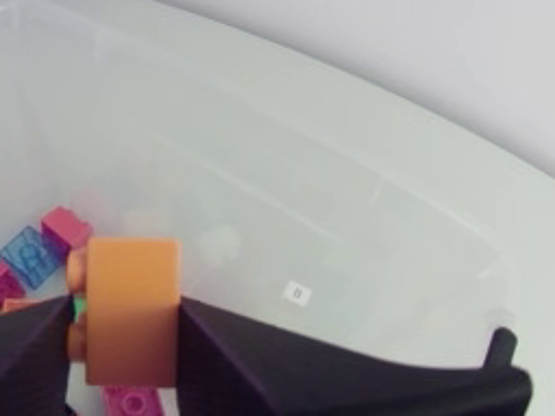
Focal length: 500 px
is pixel <203, 351> behind pixel <118, 155> depth-wise
A) Yes B) No
B
At what distance from the camera does pixel <190, 127> appear?
A) 0.220 m B) 0.420 m
A
Nearer to camera: pixel <519, 147>, or pixel <138, 109>?
A) pixel <138, 109> B) pixel <519, 147>
A
how far is it pixel <416, 301> to pixel <155, 406>
A) 0.158 m B) 0.100 m C) 0.250 m
A
Guess how far pixel <416, 301> is from the lens.
A) 0.131 m B) 0.214 m
B
Depth estimate for pixel <155, 406>, please.
A) 0.267 m B) 0.169 m
A
